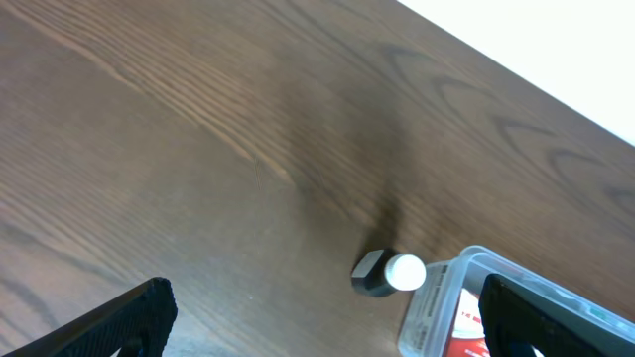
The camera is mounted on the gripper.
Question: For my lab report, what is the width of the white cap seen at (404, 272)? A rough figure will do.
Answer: approximately 0.04 m

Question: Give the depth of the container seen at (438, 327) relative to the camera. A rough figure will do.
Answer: approximately 0.29 m

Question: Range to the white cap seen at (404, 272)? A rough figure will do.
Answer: approximately 0.27 m

